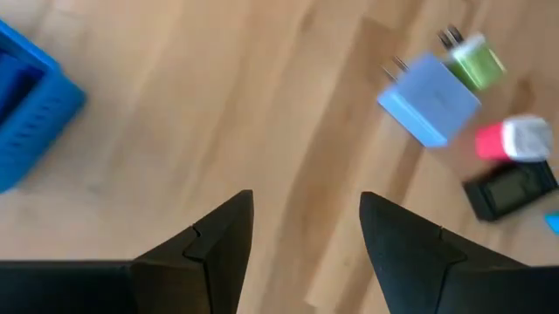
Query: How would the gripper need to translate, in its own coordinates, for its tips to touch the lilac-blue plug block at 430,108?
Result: 9.6 cm right, 2.1 cm up, 10.6 cm forward
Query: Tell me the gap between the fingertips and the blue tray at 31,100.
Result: 16.8 cm
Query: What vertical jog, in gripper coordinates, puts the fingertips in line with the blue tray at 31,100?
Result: 3.2 cm up
